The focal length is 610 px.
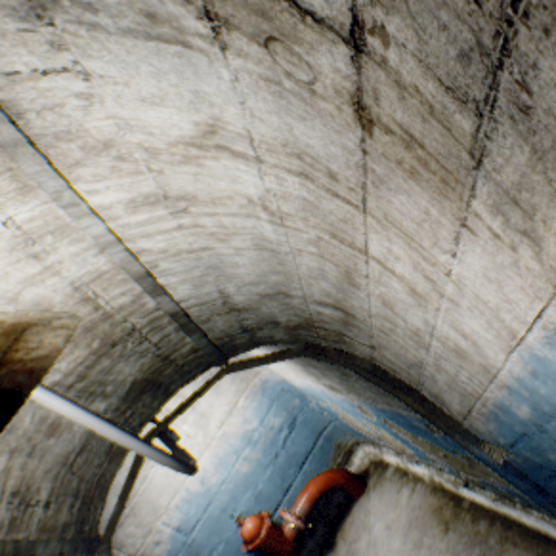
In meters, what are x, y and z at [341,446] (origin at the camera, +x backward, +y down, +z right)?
(-6.95, 1.77, 0.76)

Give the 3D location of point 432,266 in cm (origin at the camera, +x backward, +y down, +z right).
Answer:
(-176, -4, 46)

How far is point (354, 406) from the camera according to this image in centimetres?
522

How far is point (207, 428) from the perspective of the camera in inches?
254

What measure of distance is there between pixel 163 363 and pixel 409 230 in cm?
136

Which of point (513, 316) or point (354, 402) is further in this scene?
point (354, 402)

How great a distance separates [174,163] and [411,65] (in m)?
0.74

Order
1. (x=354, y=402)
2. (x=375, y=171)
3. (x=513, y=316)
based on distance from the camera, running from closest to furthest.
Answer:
1. (x=375, y=171)
2. (x=513, y=316)
3. (x=354, y=402)

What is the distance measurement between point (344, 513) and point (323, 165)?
5941mm

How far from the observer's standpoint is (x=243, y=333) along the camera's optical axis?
9.34ft

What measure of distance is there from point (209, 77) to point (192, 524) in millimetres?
5815

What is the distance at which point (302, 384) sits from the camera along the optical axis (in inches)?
236

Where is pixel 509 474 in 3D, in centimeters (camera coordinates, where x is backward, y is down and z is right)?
(-363, 115, 139)

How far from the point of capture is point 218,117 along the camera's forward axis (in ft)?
4.64

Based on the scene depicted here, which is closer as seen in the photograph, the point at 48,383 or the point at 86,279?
the point at 86,279

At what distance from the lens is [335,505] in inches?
270

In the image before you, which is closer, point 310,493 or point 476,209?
point 476,209

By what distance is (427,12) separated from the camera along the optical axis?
89 centimetres

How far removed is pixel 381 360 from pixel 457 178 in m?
1.99

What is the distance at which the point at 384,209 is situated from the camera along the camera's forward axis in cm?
159

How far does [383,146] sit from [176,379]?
181cm

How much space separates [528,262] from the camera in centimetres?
139

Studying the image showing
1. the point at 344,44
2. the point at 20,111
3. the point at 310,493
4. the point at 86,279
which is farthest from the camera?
the point at 310,493
